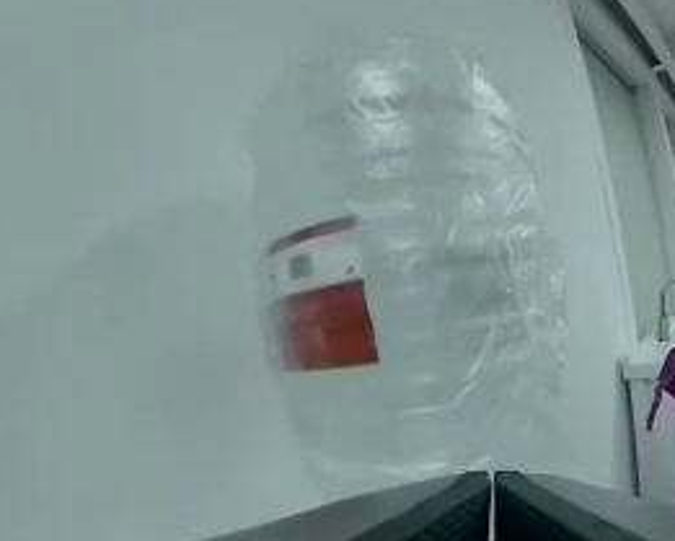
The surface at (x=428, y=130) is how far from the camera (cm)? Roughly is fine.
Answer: Approximately 31 centimeters
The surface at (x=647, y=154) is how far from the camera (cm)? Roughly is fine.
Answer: Approximately 229 centimeters
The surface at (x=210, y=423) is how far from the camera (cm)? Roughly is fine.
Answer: Approximately 49 centimeters
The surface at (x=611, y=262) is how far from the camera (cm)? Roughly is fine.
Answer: Approximately 114 centimeters
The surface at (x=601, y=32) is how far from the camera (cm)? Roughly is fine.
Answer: Approximately 194 centimeters
